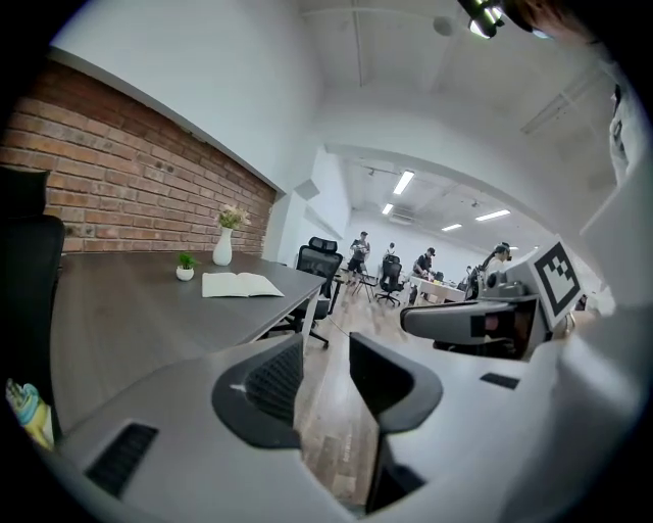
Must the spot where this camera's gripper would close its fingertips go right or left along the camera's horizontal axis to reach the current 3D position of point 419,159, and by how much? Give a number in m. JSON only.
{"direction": "right", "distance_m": 0.951}

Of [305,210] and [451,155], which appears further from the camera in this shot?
[305,210]

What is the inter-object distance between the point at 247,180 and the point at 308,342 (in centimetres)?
157.2

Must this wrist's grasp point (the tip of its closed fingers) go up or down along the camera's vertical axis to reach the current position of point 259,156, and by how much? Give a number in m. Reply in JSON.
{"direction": "up", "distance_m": 0.834}

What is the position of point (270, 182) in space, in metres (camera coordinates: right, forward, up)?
(-0.493, 1.221, 0.698)

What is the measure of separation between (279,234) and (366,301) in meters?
2.47

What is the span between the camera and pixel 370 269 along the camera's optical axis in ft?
16.27

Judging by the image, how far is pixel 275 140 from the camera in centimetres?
105.0

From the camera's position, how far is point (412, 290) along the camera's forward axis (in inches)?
142.92

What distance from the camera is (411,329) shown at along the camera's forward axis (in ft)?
0.42

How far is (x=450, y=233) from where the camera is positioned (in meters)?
4.54

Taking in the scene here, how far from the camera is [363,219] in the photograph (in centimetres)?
497.4

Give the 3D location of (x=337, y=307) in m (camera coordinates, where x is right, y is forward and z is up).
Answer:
(0.170, 2.485, -0.773)

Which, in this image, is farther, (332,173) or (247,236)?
(332,173)

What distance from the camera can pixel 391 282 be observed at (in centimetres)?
332.2

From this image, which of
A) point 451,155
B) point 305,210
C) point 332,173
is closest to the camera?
point 451,155

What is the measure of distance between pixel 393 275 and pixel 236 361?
3.58 meters

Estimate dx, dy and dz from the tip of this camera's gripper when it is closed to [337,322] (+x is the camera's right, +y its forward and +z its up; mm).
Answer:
(130, 1872, -765)

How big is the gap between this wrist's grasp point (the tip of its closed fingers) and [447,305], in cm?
11.0

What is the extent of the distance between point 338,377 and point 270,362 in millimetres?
1306

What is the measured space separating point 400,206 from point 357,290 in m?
3.19

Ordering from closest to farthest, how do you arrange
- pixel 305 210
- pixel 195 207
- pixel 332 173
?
pixel 195 207 < pixel 305 210 < pixel 332 173

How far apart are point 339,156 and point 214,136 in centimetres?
284.3

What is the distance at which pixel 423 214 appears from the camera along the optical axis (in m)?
4.63

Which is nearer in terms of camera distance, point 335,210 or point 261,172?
point 261,172

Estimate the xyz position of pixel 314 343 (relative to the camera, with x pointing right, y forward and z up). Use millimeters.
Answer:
(-121, 1416, -817)

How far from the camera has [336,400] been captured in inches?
32.21
